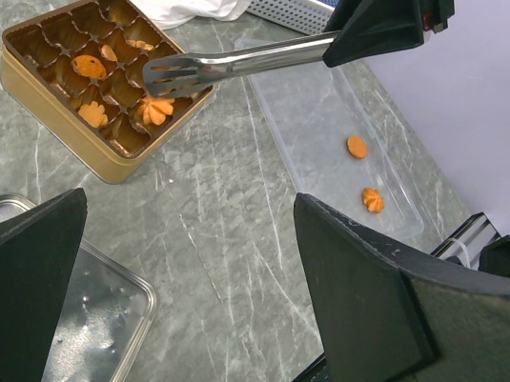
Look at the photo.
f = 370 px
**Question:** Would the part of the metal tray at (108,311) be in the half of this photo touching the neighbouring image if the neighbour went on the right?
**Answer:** No.

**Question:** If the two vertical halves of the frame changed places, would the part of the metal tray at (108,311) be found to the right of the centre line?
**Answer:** Yes.

